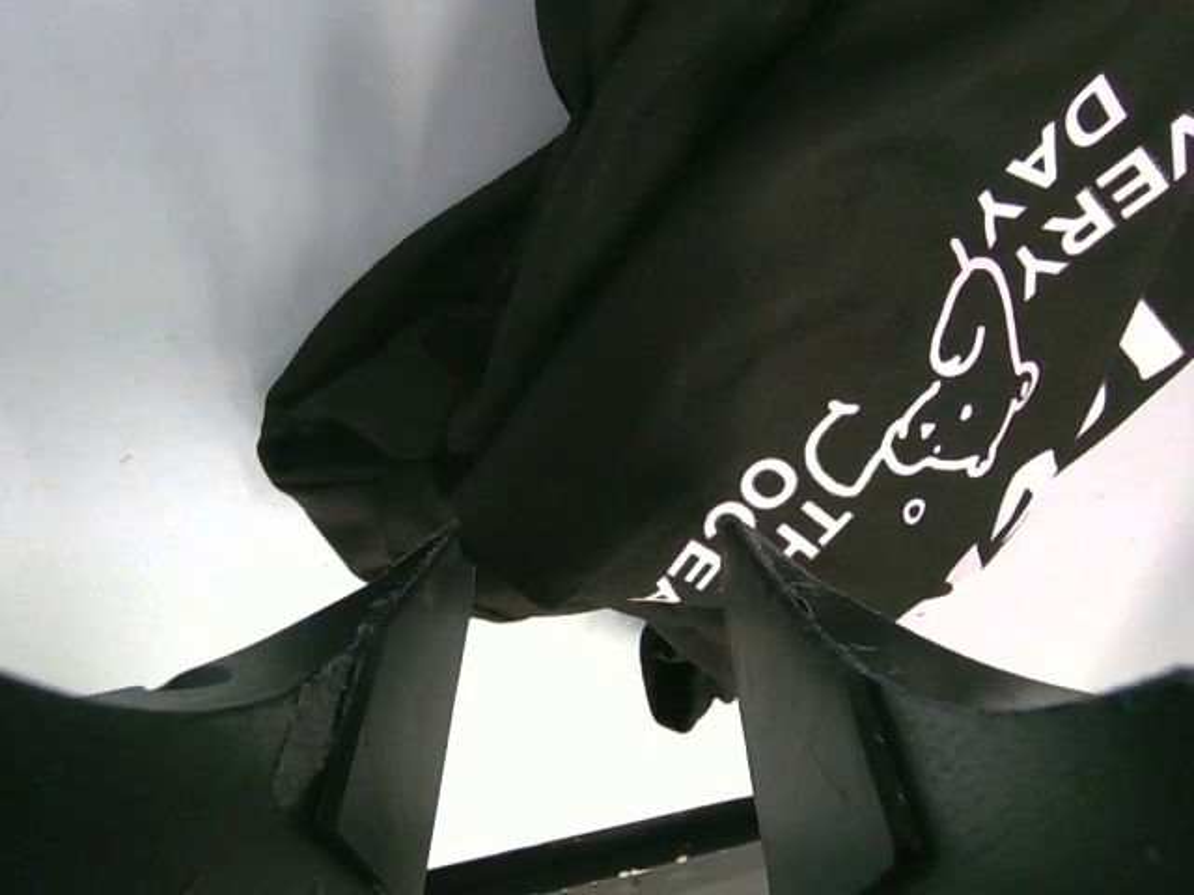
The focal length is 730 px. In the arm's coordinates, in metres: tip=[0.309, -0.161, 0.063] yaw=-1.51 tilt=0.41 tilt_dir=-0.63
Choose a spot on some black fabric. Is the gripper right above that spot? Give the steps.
Black fabric: pixel (780, 297)
Where the gripper would land: (594, 539)
Offset right in the picture ≈ 0.038 m
Offset up in the picture ≈ 0.047 m
Picture right, in the arm's axes = (cos(yaw), sin(yaw)) = (cos(-1.51), sin(-1.51)) = (0.061, -0.998)
Picture up, in the arm's axes = (-sin(yaw), cos(yaw)) = (0.998, 0.061)
Move = offset right × picture right + offset up × picture up = 0.038 × (0.061, -0.998) + 0.047 × (0.998, 0.061) = (0.049, -0.035) m
Target = tip + move = (0.309, -0.161) + (0.049, -0.035) = (0.358, -0.196) m
Distance to move = √(0.049² + (-0.035)²) = 0.060 m
Lined up (within 0.02 m)? 0.060 ≥ 0.02, so no
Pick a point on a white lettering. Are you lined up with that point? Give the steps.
White lettering: pixel (1084, 232)
Where the gripper would land: (594, 539)
Offset right in the picture ≈ 0.107 m
Offset up in the picture ≈ 0.053 m
Picture right, in the arm's axes = (cos(yaw), sin(yaw)) = (cos(-1.51), sin(-1.51)) = (0.061, -0.998)
Picture up, in the arm's axes = (-sin(yaw), cos(yaw)) = (0.998, 0.061)
Move = offset right × picture right + offset up × picture up = 0.107 × (0.061, -0.998) + 0.053 × (0.998, 0.061) = (0.059, -0.104) m
Target = tip + move = (0.309, -0.161) + (0.059, -0.104) = (0.368, -0.265) m
Distance to move = √(0.059² + (-0.104)²) = 0.120 m
Lined up (within 0.02 m)? 0.120 ≥ 0.02, so no
